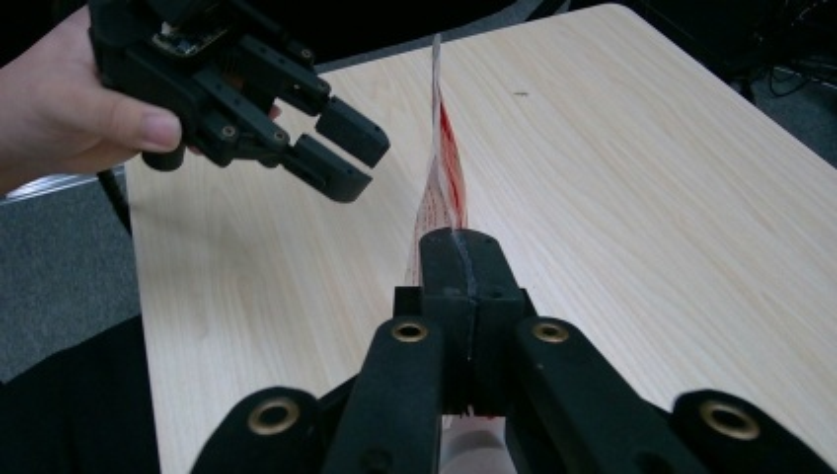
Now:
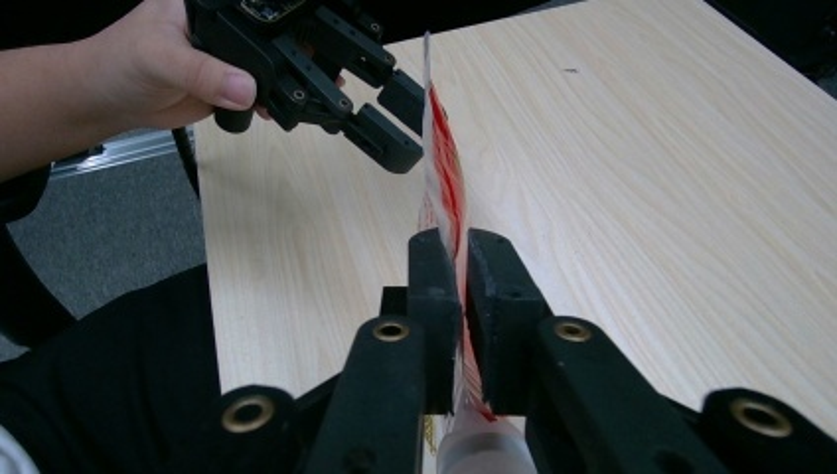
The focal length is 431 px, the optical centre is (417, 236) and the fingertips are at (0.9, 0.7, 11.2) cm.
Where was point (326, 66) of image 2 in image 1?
[257, 97]
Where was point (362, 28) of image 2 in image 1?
[291, 56]
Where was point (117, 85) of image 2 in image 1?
[18, 133]
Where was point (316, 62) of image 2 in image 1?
[246, 94]
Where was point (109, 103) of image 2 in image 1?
[11, 152]
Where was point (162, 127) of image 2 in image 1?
[80, 172]
